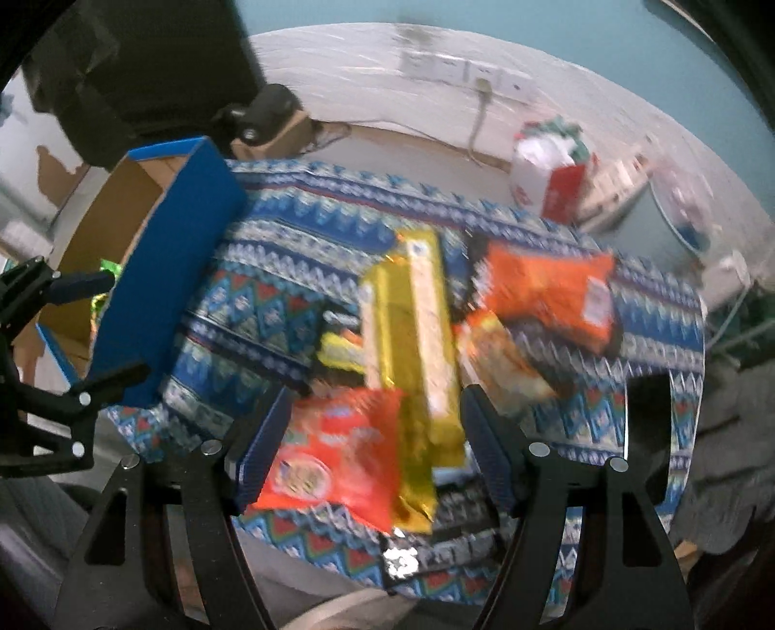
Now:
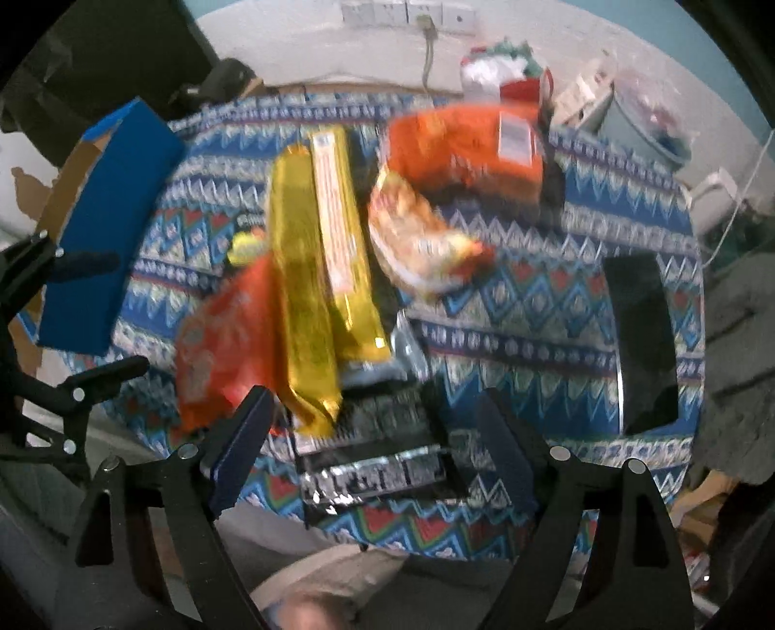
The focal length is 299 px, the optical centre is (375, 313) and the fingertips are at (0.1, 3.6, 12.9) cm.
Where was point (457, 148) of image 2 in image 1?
[551, 302]
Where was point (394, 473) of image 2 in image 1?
[462, 550]
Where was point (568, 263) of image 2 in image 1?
[602, 381]
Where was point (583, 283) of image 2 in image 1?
[609, 398]
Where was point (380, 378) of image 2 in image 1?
[454, 479]
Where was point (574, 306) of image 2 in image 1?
[600, 417]
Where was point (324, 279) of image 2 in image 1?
[423, 402]
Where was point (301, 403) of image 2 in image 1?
[405, 507]
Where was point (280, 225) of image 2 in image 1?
[388, 350]
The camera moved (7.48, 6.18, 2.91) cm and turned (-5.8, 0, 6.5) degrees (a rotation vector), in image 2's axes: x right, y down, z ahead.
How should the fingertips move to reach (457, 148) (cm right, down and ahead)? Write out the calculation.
Match in image 1: (551, 302)
Lens distortion: too large to triangulate
Depth by eye ≈ 16.3 cm
Right of the camera ≈ 5.2 cm
Down from the camera ≈ -10.4 cm
From the fingertips = (right, down, depth) − fingertips = (5.2, -10.4, 16.3) − (0.1, 3.6, 12.9) = (5.1, -14.0, 3.4) cm
Between the fingers? no
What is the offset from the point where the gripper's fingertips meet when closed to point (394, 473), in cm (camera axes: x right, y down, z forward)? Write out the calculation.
Match in image 1: (462, 550)
Lens distortion: too large to triangulate
Depth by eye ≈ 15.7 cm
Right of the camera ≈ 1.1 cm
Down from the camera ≈ 9.4 cm
From the fingertips = (right, down, depth) − fingertips = (1.1, 9.4, 15.7) − (0.1, 3.6, 12.9) = (1.0, 5.8, 2.8) cm
Between the fingers? no
